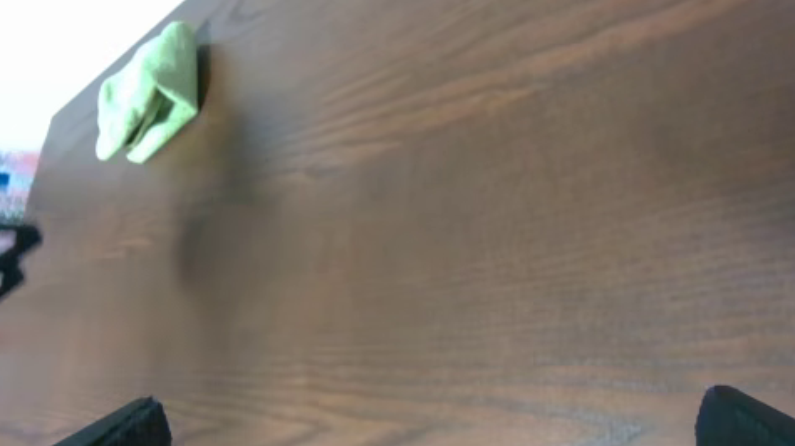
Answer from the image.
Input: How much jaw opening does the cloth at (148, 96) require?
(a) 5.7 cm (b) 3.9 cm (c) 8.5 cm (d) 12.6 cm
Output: c
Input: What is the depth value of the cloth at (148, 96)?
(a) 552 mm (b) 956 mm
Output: a
